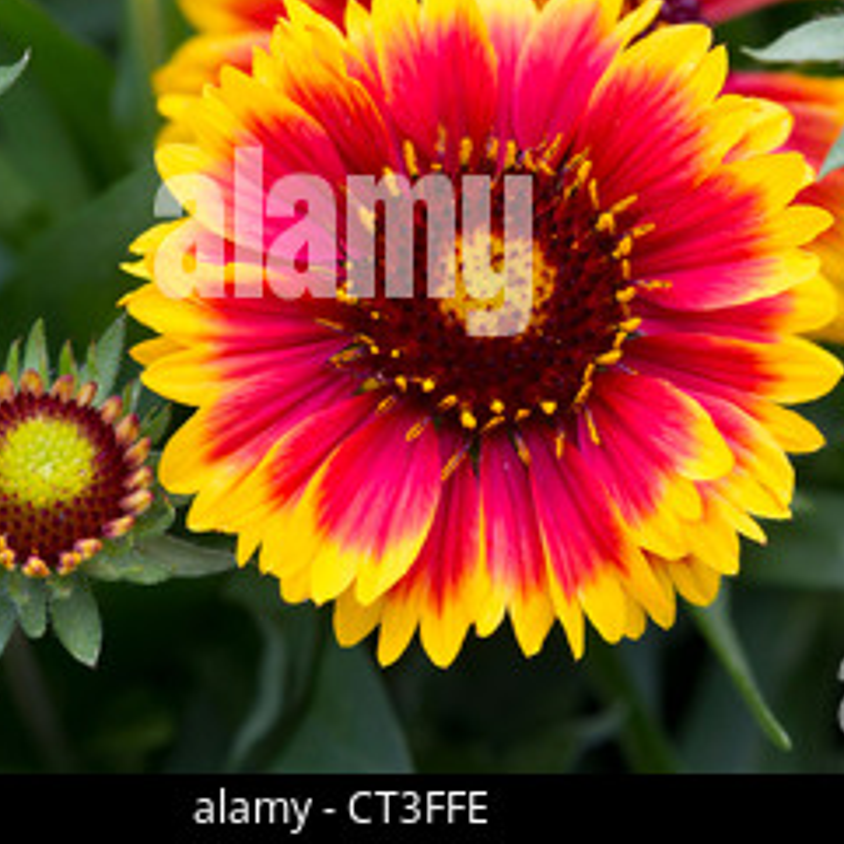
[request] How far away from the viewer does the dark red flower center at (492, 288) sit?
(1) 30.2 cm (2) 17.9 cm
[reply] 1
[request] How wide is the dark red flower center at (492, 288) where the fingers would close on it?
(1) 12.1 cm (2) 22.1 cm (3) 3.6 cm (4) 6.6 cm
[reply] 3
